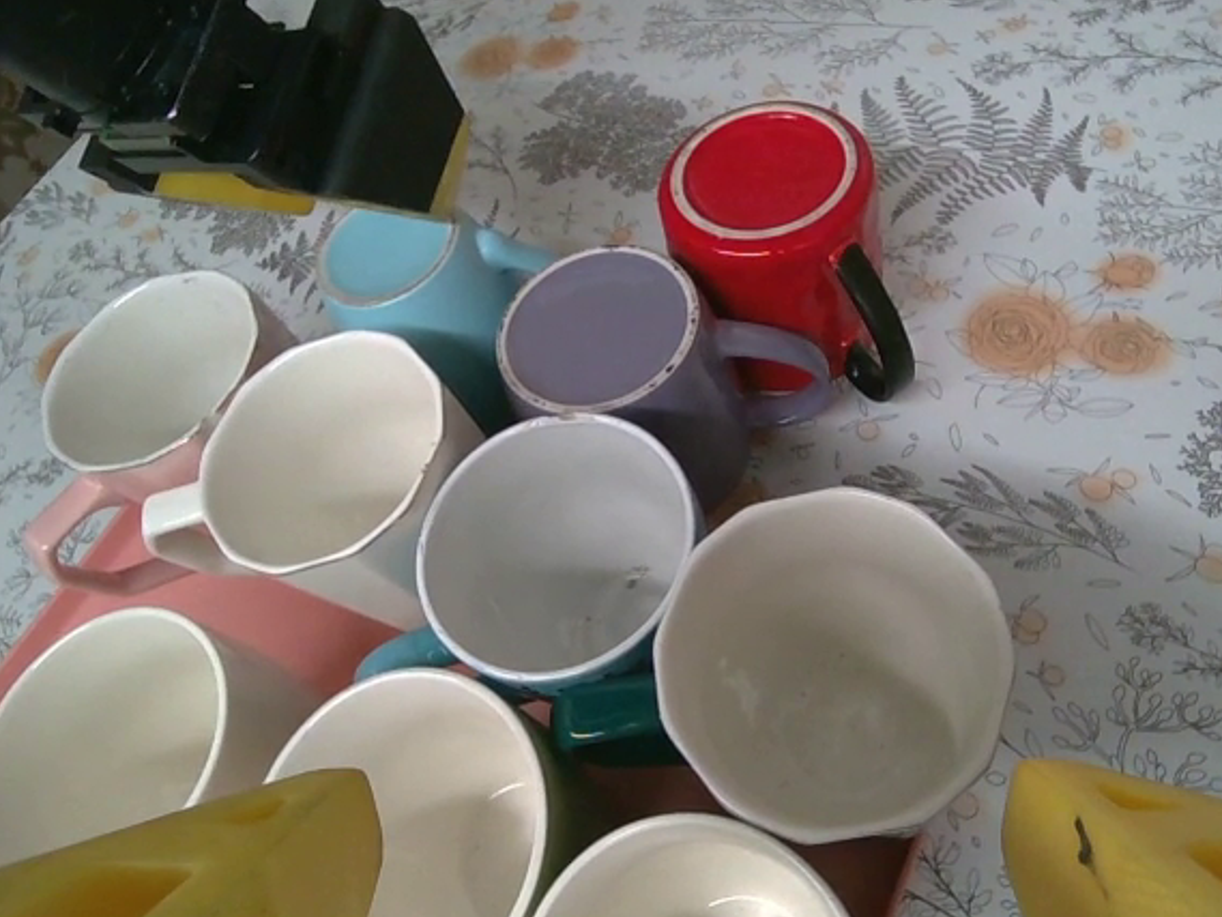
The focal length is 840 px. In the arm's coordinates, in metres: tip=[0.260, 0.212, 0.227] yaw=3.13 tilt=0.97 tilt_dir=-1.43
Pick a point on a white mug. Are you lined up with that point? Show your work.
White mug: pixel (327, 454)
Where the gripper would land if lowered straight down: (789, 877)
Error right in the picture: about -0.155 m
Error up in the picture: about 0.142 m
Picture right, in the arm's axes = (cos(yaw), sin(yaw)) = (cos(3.13), sin(3.13)) = (-1.000, 0.012)
Picture up, in the arm's axes = (-sin(yaw), cos(yaw)) = (-0.012, -1.000)
Move = error right * picture right + error up * picture up = -0.155 * (-1.000, 0.012) + 0.142 * (-0.012, -1.000) = (0.153, -0.144) m
Goal = tip + move = (0.260, 0.212) + (0.153, -0.144) = (0.413, 0.068) m
Length of the move = sqrt(0.153^2 + (-0.144)^2) = 0.210 m
Lined up (within 0.02 m)? 0.210 >= 0.02, so no
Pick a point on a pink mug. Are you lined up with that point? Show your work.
Pink mug: pixel (142, 383)
Where the gripper would land if lowered straight down: (789, 877)
Error right in the picture: about -0.232 m
Error up in the picture: about 0.176 m
Picture right, in the arm's axes = (cos(yaw), sin(yaw)) = (cos(3.13), sin(3.13)) = (-1.000, 0.012)
Picture up, in the arm's axes = (-sin(yaw), cos(yaw)) = (-0.012, -1.000)
Move = error right * picture right + error up * picture up = -0.232 * (-1.000, 0.012) + 0.176 * (-0.012, -1.000) = (0.230, -0.179) m
Goal = tip + move = (0.260, 0.212) + (0.230, -0.179) = (0.490, 0.033) m
Length of the move = sqrt(0.230^2 + (-0.179)^2) = 0.291 m
Lined up (within 0.02 m)? 0.291 >= 0.02, so no
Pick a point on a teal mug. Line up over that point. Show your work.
Teal mug: pixel (432, 282)
Where the gripper would land if lowered straight down: (789, 877)
Error right in the picture: about -0.111 m
Error up in the picture: about 0.195 m
Picture right, in the arm's axes = (cos(yaw), sin(yaw)) = (cos(3.13), sin(3.13)) = (-1.000, 0.012)
Picture up, in the arm's axes = (-sin(yaw), cos(yaw)) = (-0.012, -1.000)
Move = error right * picture right + error up * picture up = -0.111 * (-1.000, 0.012) + 0.195 * (-0.012, -1.000) = (0.109, -0.196) m
Goal = tip + move = (0.260, 0.212) + (0.109, -0.196) = (0.369, 0.016) m
Length of the move = sqrt(0.109^2 + (-0.196)^2) = 0.224 m
Already lined up (within 0.02 m)? 0.224 >= 0.02, so no
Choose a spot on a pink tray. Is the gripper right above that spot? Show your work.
Pink tray: pixel (318, 641)
Where the gripper would land if lowered straight down: (789, 877)
Error right in the picture: about -0.200 m
Error up in the picture: about 0.103 m
Picture right, in the arm's axes = (cos(yaw), sin(yaw)) = (cos(3.13), sin(3.13)) = (-1.000, 0.012)
Picture up, in the arm's axes = (-sin(yaw), cos(yaw)) = (-0.012, -1.000)
Move = error right * picture right + error up * picture up = -0.200 * (-1.000, 0.012) + 0.103 * (-0.012, -1.000) = (0.199, -0.105) m
Goal = tip + move = (0.260, 0.212) + (0.199, -0.105) = (0.459, 0.107) m
Length of the move = sqrt(0.199^2 + (-0.105)^2) = 0.225 m
Lined up (within 0.02 m)? 0.225 >= 0.02, so no
